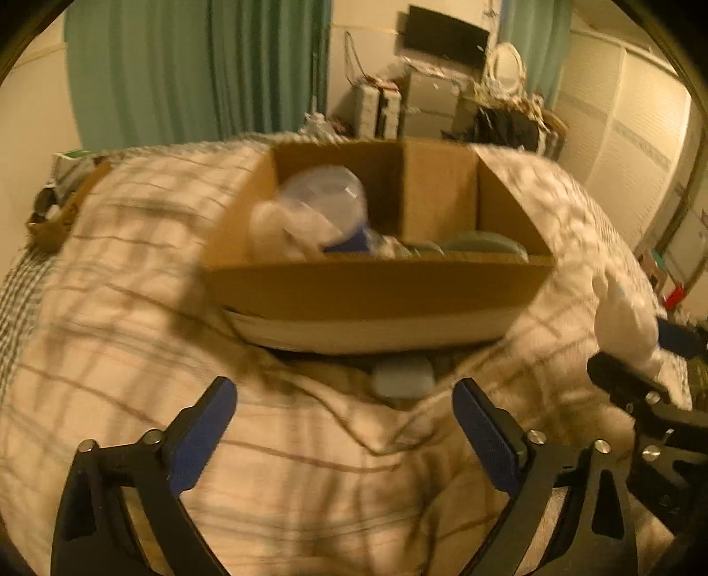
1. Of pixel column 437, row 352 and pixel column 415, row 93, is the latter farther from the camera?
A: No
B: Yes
B: Yes
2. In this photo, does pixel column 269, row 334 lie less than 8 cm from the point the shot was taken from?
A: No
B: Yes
A: No
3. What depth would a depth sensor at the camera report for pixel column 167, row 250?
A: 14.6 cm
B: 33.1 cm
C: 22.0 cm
C: 22.0 cm
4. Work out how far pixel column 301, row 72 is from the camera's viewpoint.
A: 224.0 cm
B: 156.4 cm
B: 156.4 cm
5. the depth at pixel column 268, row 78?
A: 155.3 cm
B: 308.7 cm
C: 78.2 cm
A: 155.3 cm
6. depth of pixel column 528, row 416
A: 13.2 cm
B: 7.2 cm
A: 13.2 cm
